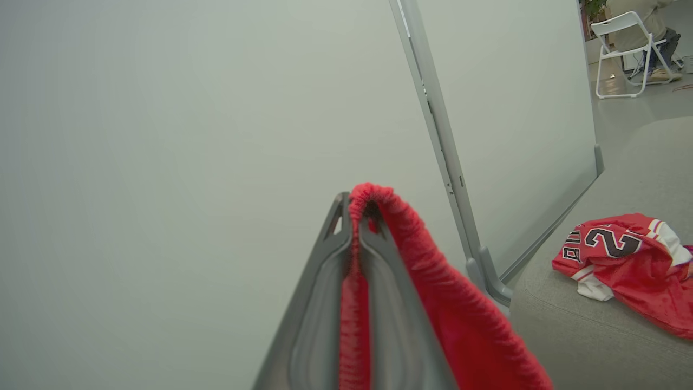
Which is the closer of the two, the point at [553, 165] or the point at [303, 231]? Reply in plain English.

Between the point at [303, 231] and the point at [553, 165], the nearer to the camera turns out to be the point at [303, 231].

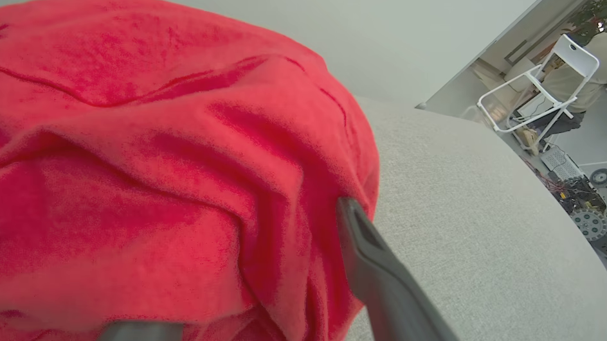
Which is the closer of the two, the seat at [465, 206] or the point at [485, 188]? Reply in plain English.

Between the point at [485, 188] and the seat at [465, 206], the nearer to the camera turns out to be the seat at [465, 206].

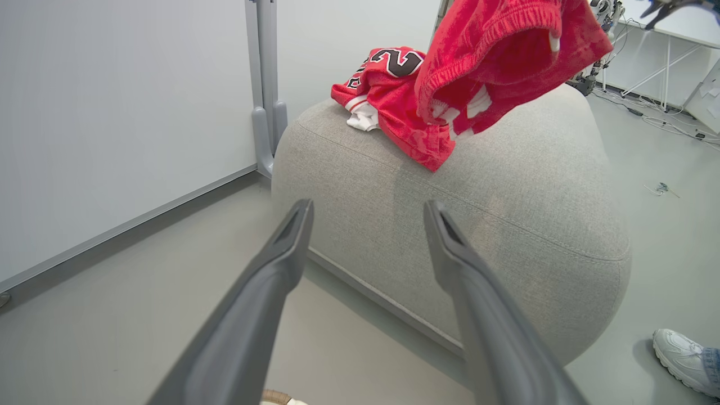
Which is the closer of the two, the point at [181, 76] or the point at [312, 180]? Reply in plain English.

Between the point at [312, 180] and the point at [181, 76], the nearer to the camera turns out to be the point at [312, 180].

